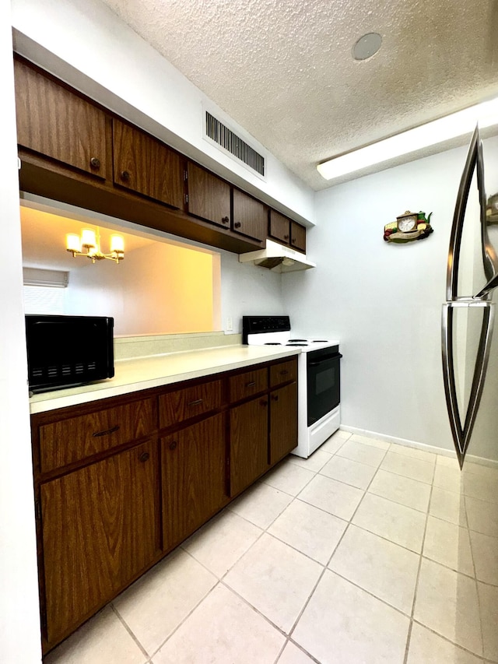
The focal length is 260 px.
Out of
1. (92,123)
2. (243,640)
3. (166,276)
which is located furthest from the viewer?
(166,276)

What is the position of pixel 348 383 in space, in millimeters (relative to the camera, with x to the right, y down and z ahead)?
(1000, 514, 2576)

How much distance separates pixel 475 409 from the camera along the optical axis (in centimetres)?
93

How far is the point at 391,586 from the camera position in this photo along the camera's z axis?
1.11 metres

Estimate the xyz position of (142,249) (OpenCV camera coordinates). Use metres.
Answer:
(-1.75, -1.35, 4.20)

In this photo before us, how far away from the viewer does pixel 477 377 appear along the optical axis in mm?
956

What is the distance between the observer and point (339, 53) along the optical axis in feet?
4.27

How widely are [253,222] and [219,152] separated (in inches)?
21.1

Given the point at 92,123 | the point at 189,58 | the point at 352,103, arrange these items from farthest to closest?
the point at 352,103
the point at 189,58
the point at 92,123

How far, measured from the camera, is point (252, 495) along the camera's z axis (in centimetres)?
170

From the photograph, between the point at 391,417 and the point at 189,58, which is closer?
the point at 189,58

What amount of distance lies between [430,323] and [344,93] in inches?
69.7

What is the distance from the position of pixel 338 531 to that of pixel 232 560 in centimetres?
60

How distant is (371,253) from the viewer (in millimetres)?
2408

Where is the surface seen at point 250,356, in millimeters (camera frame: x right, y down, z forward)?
(7, 154, 1642)

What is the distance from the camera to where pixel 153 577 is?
45.8 inches

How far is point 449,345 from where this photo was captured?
126 centimetres

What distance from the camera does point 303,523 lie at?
57.7 inches

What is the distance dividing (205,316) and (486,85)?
285 centimetres

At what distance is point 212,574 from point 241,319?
176cm

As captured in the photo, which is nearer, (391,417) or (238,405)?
(238,405)

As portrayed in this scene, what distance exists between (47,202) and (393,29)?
1.83 meters

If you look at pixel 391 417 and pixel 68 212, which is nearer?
pixel 68 212
